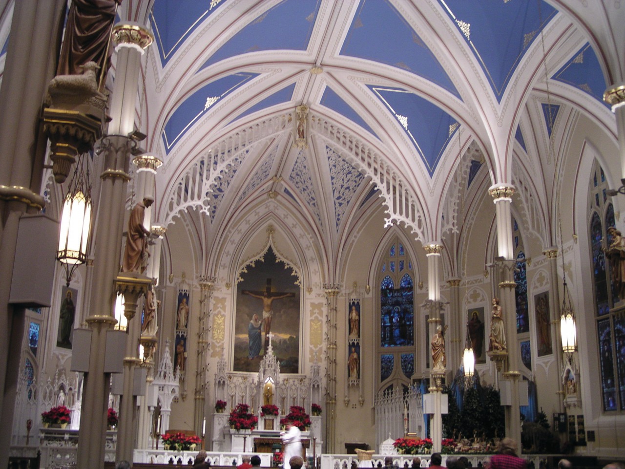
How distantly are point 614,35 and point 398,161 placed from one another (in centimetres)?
879

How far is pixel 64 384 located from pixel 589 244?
576 inches

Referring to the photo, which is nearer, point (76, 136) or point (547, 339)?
point (76, 136)

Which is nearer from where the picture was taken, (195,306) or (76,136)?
(76,136)

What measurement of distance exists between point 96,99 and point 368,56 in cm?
1342

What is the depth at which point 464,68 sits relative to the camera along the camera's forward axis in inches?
597

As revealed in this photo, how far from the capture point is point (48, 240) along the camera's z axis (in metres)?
4.21

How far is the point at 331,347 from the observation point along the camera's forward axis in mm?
23469

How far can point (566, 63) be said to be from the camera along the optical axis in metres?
15.9

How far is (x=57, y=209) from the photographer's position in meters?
19.0

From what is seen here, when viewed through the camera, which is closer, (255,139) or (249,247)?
(255,139)

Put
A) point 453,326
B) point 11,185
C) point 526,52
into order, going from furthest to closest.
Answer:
point 453,326
point 526,52
point 11,185

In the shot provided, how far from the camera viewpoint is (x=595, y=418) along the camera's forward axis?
53.0 feet

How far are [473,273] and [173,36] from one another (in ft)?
40.7

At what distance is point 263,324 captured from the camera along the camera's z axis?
79.0 feet

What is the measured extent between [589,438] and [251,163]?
43.6 ft

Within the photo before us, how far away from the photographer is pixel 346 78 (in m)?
18.3

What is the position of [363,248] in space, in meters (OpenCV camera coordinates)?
(1.89, 0.54, 24.62)

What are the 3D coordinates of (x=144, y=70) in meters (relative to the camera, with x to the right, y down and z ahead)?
(-3.51, -3.43, 13.73)

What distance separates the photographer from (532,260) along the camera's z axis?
1939cm

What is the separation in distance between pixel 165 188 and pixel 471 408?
33.5 ft

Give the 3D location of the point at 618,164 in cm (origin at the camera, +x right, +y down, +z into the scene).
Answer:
(756, -173, 1622)

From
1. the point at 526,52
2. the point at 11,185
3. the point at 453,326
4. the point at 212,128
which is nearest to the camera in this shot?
the point at 11,185
